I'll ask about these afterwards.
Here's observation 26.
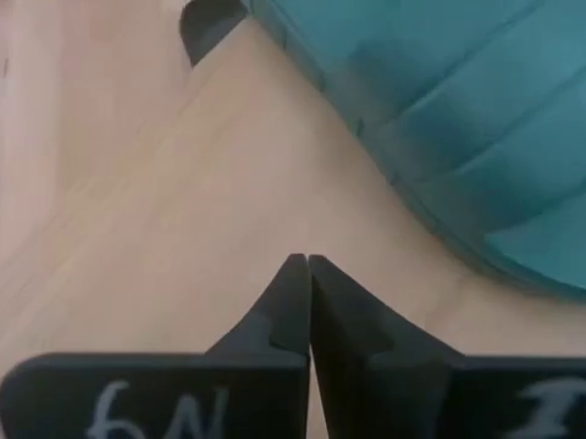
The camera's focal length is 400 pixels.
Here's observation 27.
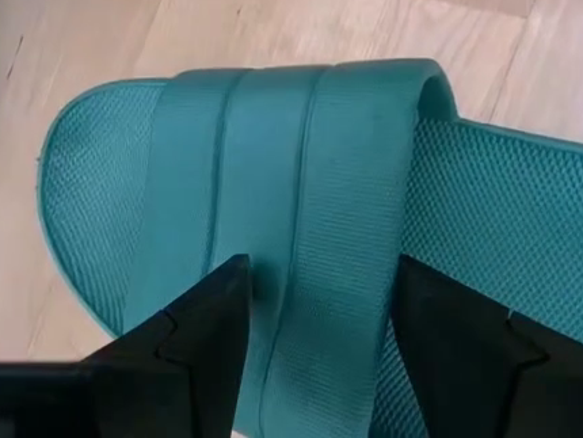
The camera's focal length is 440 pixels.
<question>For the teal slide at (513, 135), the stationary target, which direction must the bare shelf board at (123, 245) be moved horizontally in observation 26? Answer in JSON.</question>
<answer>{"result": "right"}</answer>
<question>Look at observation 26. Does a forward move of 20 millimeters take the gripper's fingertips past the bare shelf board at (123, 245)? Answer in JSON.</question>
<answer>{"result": false}</answer>
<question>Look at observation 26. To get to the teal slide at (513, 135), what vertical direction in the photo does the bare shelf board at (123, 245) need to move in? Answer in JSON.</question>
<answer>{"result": "up"}</answer>
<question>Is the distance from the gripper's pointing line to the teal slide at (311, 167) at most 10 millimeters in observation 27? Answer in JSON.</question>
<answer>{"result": false}</answer>
